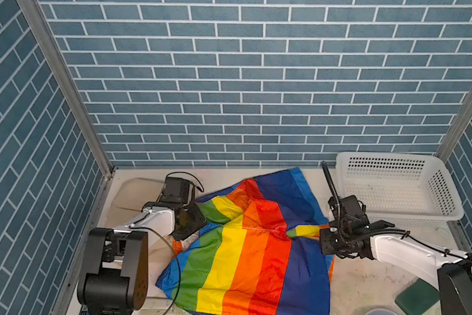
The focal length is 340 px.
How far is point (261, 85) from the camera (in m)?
1.025
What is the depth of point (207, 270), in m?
0.932
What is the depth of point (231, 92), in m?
1.046
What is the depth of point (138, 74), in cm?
99.8
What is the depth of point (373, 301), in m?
0.923
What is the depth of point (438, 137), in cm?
118.7
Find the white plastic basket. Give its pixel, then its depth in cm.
(407, 188), 119.4 cm
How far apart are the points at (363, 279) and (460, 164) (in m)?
0.541
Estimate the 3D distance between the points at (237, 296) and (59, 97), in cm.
77.1
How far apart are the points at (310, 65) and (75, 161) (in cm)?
77.3
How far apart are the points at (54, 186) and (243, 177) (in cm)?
57.4
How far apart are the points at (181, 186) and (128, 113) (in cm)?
41.2
